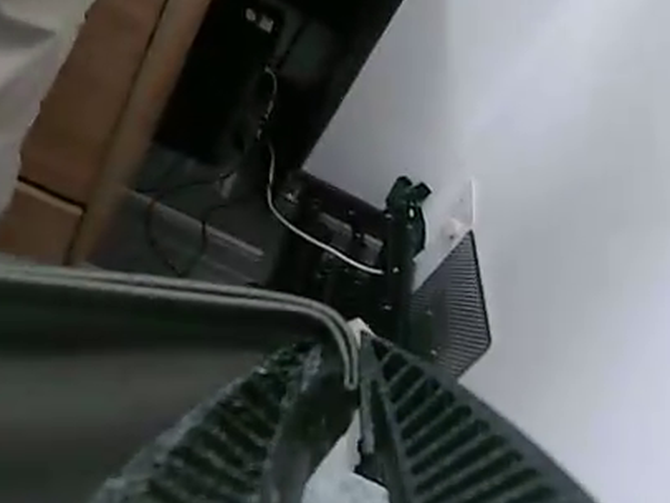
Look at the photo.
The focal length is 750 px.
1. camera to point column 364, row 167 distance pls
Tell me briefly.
Around 53.5 inches.
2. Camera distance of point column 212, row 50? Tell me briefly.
47.4 inches from the camera.
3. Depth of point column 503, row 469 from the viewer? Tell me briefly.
The depth is 3.7 inches.
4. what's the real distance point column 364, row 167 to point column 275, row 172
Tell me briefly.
Just about 6.6 inches.
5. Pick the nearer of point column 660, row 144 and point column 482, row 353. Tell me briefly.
I'd say point column 660, row 144.
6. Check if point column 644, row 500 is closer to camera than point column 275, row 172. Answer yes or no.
yes
